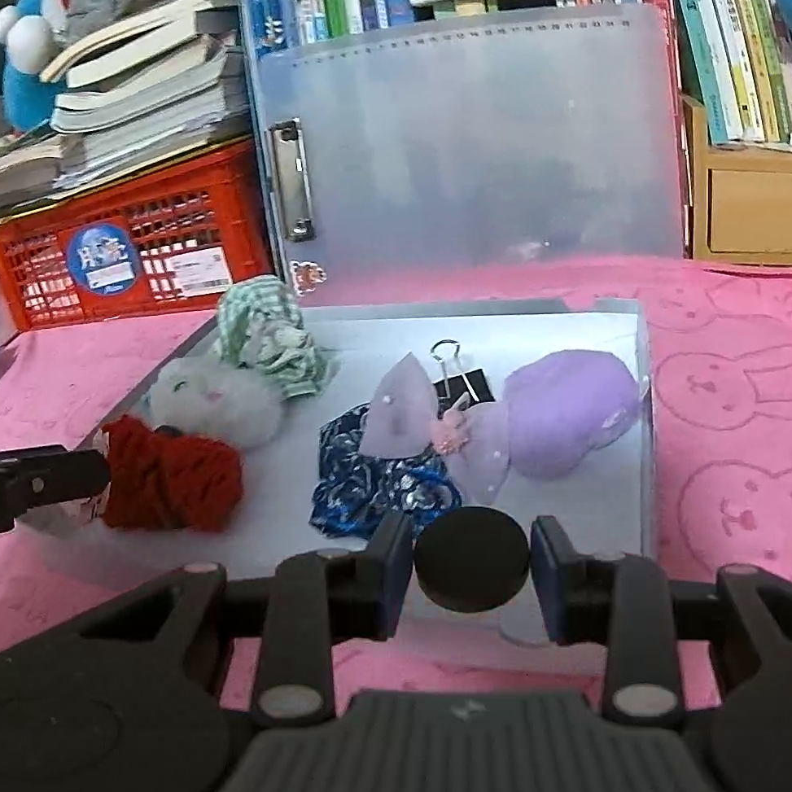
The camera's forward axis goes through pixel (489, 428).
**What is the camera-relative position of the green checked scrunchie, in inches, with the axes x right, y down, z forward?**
(-5.2, -1.5, 14.4)

